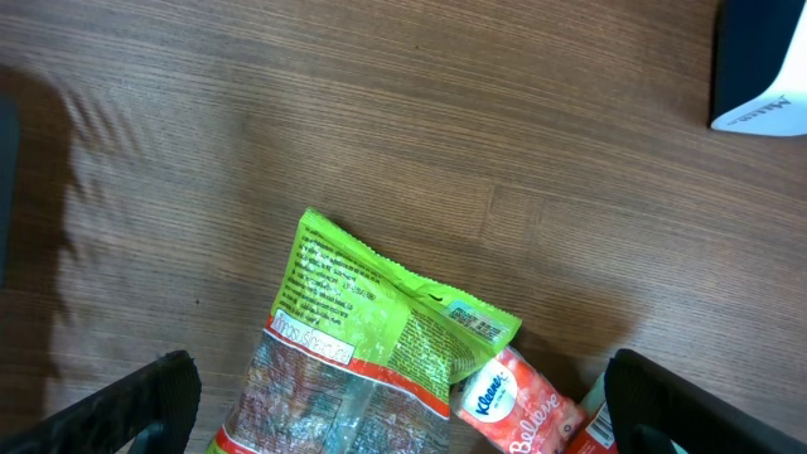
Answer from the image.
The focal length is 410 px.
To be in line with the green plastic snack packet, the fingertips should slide 1.2 cm left.
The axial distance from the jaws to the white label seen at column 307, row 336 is 10.4 cm.
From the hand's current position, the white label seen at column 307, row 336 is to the left.
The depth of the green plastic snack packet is 22.2 cm.
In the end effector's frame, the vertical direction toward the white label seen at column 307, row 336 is down.
